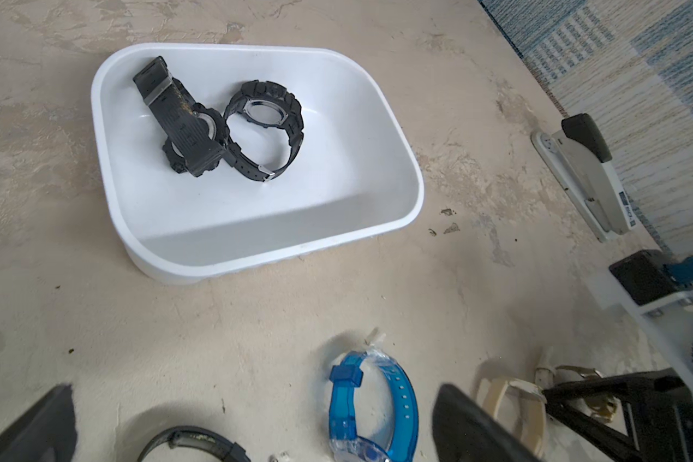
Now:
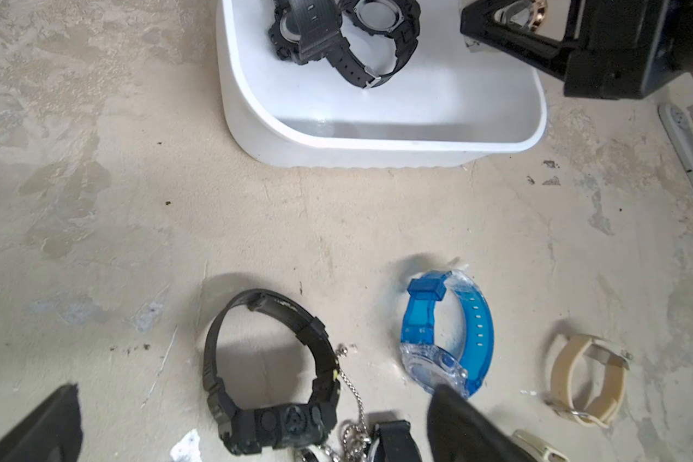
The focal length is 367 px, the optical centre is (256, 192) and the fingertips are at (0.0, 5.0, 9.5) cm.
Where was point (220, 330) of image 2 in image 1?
out of view
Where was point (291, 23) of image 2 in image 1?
[176, 145]
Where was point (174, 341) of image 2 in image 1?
out of view
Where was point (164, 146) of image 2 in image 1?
[63, 288]
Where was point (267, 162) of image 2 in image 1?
[172, 282]
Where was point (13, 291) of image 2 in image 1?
out of view
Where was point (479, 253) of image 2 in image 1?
[396, 317]
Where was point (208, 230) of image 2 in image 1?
[117, 369]
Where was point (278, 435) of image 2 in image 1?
out of view
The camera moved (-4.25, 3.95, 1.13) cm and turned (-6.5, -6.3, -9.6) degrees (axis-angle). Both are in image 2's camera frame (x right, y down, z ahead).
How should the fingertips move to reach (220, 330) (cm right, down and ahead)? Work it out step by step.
Match in image 1: out of view, so can't triangulate
Depth ≈ 21.8 cm
Right of the camera ≈ -2.1 cm
Down from the camera ≈ 7.7 cm
From the fingertips = (right, down, depth) - fingertips = (-2.1, 7.7, 21.8) - (0.0, 5.0, 9.5) = (-2.1, 2.7, 12.3) cm
Between the fingers? no
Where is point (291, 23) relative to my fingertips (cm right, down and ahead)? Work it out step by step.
Match in image 1: (176, 145)
Lens distortion: small, but non-square pixels can throw off triangulation
Depth ≈ 24.1 cm
Right of the camera ≈ 2.3 cm
Down from the camera ≈ -10.4 cm
From the fingertips = (right, down, depth) - fingertips = (2.3, -10.4, 24.1) - (0.0, 5.0, 9.5) = (2.3, -15.4, 14.6) cm
Between the fingers? no
